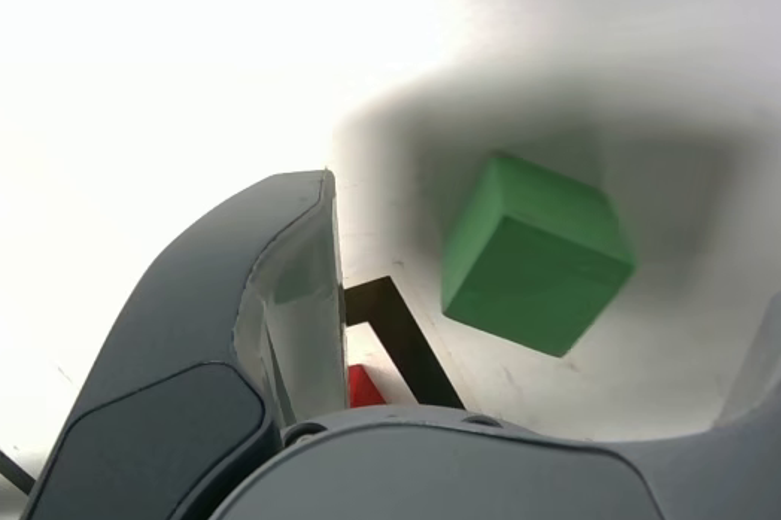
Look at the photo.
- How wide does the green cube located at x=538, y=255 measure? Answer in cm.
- 5.2 cm
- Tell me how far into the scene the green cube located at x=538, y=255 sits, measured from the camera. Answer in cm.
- 15.8 cm
